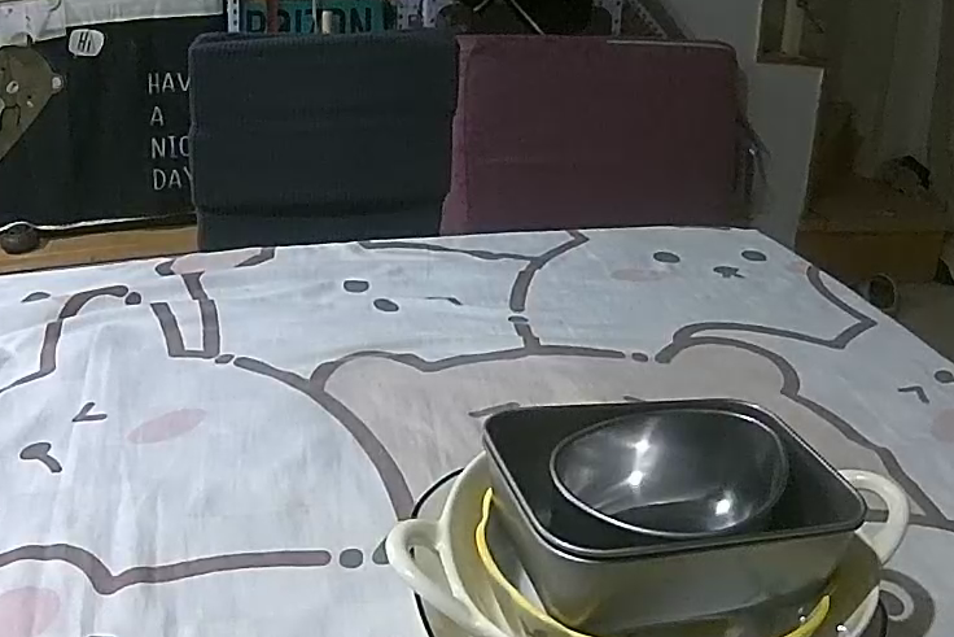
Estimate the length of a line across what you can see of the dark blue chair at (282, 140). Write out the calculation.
Real span ~ 38.8 cm
Edges: (189, 143), (451, 135)
Apparent span = sqrt((451 - 189)**2 + (143 - 135)**2) = 262 px
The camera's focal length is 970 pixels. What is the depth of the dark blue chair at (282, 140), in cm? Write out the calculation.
Depth = focal length * real span / apparent span = 970 * 38.8 / 262 = 143.6 cm
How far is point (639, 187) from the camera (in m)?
2.299
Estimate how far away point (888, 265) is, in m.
2.924
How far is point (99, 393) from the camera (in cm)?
60.2
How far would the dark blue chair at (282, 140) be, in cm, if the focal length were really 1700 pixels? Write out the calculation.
Depth = focal length * real span / apparent span = 1700 * 38.8 / 262 = 251.8 cm
